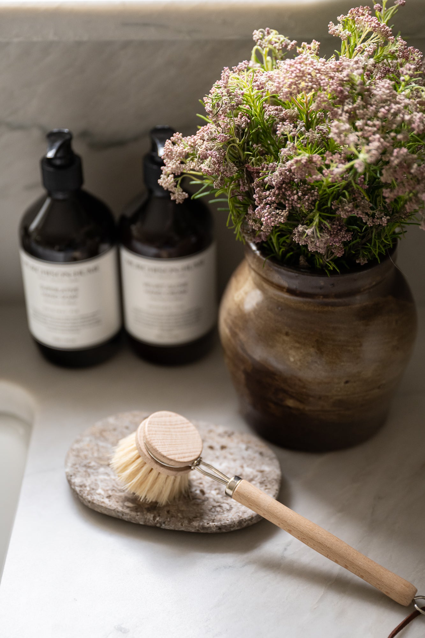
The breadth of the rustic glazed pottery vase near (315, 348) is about 13.5 cm.
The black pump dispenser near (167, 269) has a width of 7.5 cm.
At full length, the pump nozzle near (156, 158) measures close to 5.2 cm.
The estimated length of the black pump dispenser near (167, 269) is 19.3 cm.
